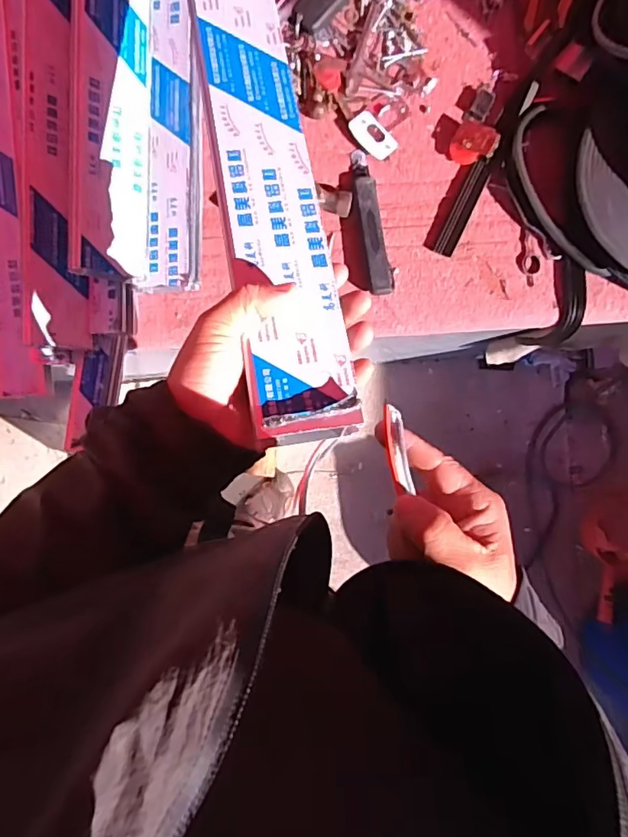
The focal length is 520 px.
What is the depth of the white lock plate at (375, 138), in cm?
61.7
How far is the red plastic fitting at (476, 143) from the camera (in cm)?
61.5
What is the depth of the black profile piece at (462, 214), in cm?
62.9
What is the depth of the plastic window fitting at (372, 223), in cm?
61.1
